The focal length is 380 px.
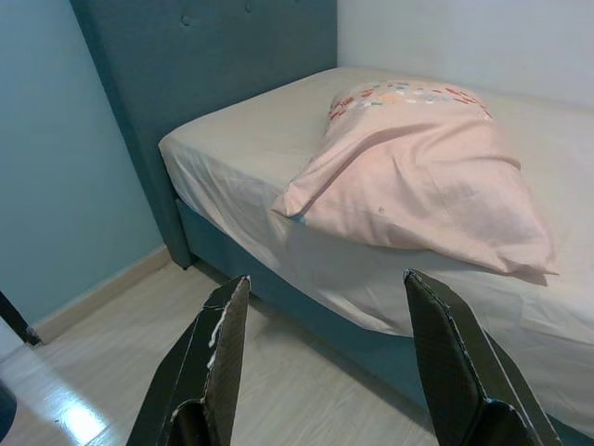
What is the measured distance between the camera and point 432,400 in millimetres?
89

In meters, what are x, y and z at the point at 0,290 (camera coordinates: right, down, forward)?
(-0.700, 0.157, 0.879)

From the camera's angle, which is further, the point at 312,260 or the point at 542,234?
the point at 312,260

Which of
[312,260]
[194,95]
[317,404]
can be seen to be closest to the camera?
[312,260]

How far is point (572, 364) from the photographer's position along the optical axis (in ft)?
1.554

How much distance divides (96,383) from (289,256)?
22.56 inches

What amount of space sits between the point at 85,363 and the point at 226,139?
0.655 meters

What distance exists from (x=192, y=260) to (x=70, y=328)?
1.214 ft

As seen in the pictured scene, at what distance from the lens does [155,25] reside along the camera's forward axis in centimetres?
86.3

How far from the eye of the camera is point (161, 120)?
3.116 feet

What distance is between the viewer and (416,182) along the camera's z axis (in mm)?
531

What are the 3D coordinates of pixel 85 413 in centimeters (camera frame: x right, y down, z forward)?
(-47.9, 42.4, 84.0)

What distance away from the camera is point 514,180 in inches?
21.17

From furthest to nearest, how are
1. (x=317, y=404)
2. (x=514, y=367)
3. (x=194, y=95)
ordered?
(x=194, y=95), (x=317, y=404), (x=514, y=367)

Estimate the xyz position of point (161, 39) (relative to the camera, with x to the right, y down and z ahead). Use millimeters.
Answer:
(-327, -429, 884)

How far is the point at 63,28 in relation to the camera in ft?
2.639

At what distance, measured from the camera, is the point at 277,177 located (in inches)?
28.94

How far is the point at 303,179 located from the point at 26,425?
0.833 meters

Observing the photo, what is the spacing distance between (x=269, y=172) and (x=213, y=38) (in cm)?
47.0

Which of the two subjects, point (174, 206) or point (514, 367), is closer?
point (514, 367)

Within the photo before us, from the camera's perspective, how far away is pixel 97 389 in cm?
88.2

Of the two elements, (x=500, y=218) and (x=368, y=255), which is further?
(x=368, y=255)

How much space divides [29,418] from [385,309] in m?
0.822
